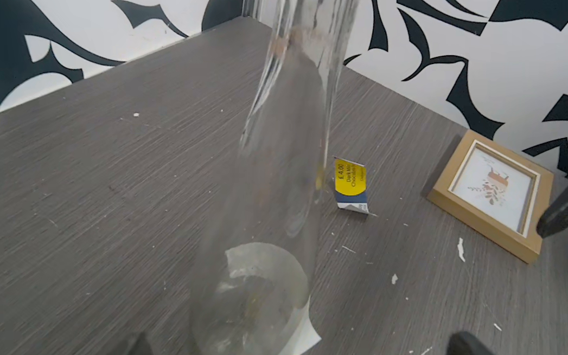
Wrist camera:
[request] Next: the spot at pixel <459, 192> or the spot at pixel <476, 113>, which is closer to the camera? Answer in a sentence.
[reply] Looking at the spot at pixel <459, 192> and the spot at pixel <476, 113>, what sits nearer the lens is the spot at pixel <459, 192>.
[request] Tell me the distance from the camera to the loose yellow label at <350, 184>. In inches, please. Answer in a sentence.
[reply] The range from the camera to the loose yellow label at <350, 184> is 18.9 inches.
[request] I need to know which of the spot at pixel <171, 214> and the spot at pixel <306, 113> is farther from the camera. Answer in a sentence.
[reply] When the spot at pixel <171, 214> and the spot at pixel <306, 113> are compared by camera distance, the farther is the spot at pixel <171, 214>.
